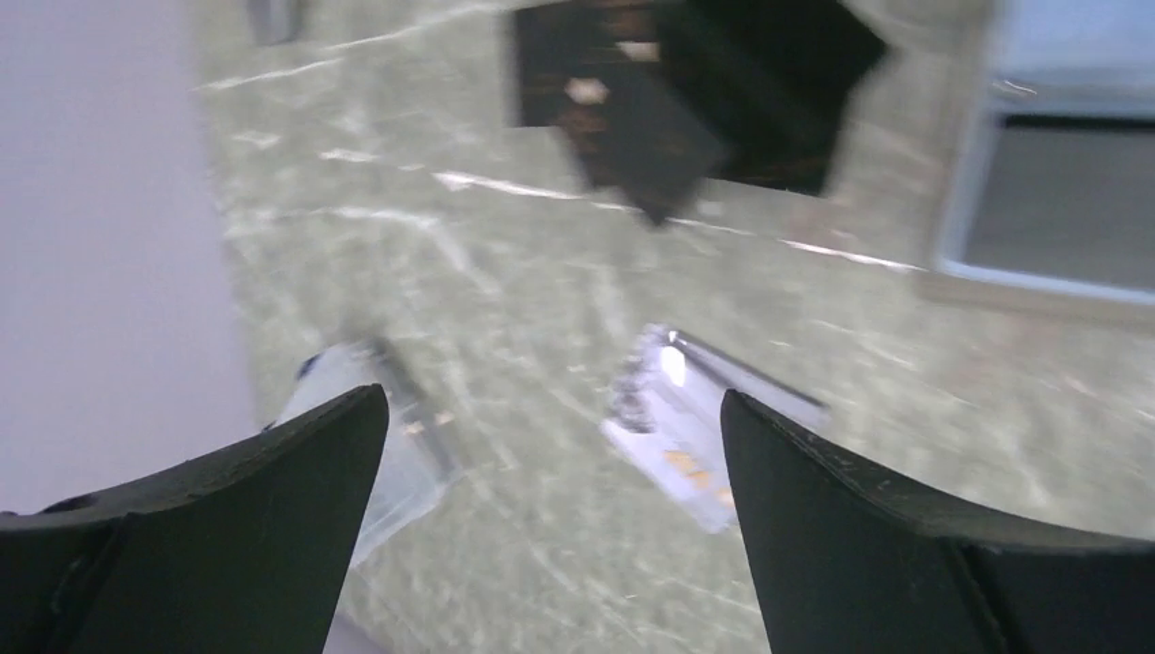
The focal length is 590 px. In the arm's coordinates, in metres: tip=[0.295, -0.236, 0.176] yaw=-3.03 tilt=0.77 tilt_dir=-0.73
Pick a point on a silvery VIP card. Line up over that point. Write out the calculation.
Silvery VIP card: pixel (663, 423)
Where the gripper would land: (752, 272)
Offset right in the picture ≈ -0.036 m
Offset up in the picture ≈ -0.087 m
Picture right, in the arm's axes = (cos(yaw), sin(yaw)) = (cos(-3.03), sin(-3.03)) = (-0.994, -0.111)
Picture up, in the arm's axes = (-sin(yaw), cos(yaw)) = (0.111, -0.994)
Move = offset right × picture right + offset up × picture up = -0.036 × (-0.994, -0.111) + (-0.087) × (0.111, -0.994) = (0.026, 0.090) m
Target = tip + move = (0.295, -0.236) + (0.026, 0.090) = (0.321, -0.146) m
Length of the move = √(0.026² + 0.090²) = 0.094 m
Lined up before moving (within 0.02 m)? 0.094 ≥ 0.02, so no
